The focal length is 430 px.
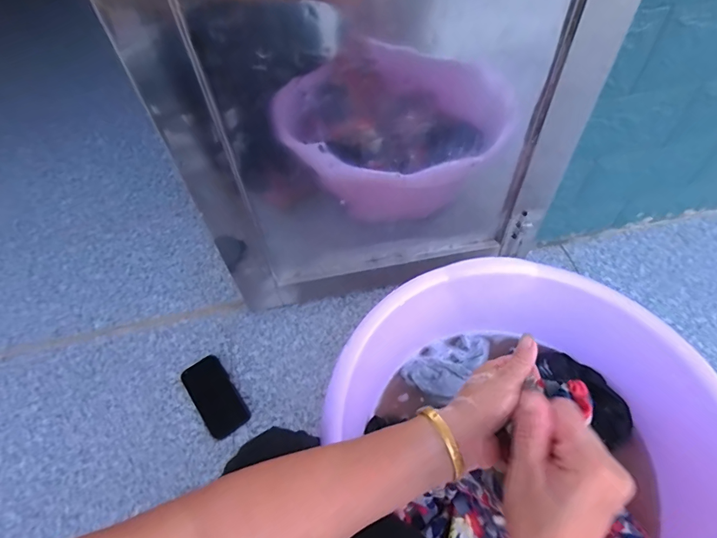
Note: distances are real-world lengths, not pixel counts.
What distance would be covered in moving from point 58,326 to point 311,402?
570mm

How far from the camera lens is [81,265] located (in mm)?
978

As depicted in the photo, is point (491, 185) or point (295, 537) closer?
point (295, 537)

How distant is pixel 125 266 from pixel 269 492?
84.0 cm

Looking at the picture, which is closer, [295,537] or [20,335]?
[295,537]

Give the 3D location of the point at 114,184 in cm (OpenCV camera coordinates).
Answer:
(-64.0, -22.2, 111.7)

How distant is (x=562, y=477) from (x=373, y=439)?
138mm

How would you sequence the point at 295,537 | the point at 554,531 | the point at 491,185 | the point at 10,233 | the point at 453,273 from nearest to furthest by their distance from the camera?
the point at 554,531 → the point at 295,537 → the point at 453,273 → the point at 491,185 → the point at 10,233

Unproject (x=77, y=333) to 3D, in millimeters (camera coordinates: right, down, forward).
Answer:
(-581, 133, 879)

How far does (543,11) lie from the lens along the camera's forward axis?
21.02 inches

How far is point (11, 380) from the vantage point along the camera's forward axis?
834mm

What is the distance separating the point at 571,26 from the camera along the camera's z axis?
1.775 feet

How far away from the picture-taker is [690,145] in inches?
32.60

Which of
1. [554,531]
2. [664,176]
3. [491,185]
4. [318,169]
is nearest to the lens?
[554,531]

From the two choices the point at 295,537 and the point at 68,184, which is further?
the point at 68,184

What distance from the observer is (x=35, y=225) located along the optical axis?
3.388 ft

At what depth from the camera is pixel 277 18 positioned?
0.479 meters

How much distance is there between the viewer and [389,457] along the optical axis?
32.4 cm

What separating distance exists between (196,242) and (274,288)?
298 mm

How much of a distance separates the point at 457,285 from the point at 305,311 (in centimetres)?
34.7

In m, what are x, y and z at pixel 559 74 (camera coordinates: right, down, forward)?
(0.278, -0.268, 0.588)

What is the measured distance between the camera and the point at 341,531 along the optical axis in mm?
314

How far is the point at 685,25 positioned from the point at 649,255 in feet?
1.642
